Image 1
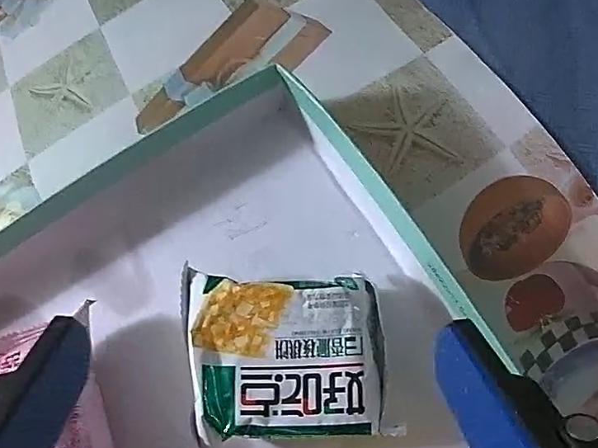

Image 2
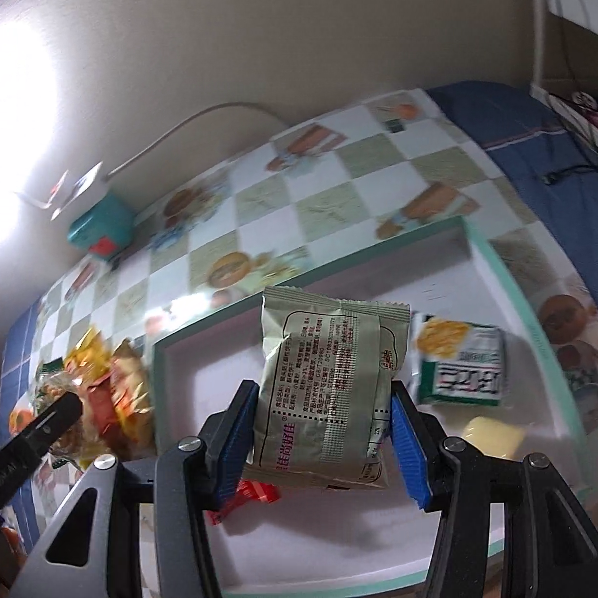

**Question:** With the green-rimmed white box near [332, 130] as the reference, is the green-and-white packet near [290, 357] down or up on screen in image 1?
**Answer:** Down

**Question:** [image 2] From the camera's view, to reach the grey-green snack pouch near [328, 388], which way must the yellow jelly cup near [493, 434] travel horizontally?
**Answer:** Left

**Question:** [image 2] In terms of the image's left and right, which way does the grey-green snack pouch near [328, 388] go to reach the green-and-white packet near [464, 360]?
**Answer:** Right

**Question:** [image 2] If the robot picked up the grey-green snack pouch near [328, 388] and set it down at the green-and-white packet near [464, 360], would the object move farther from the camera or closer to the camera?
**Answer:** Farther

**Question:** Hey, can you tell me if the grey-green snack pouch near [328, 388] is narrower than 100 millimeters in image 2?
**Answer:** Yep

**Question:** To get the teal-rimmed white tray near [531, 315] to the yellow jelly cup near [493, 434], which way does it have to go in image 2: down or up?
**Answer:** Down

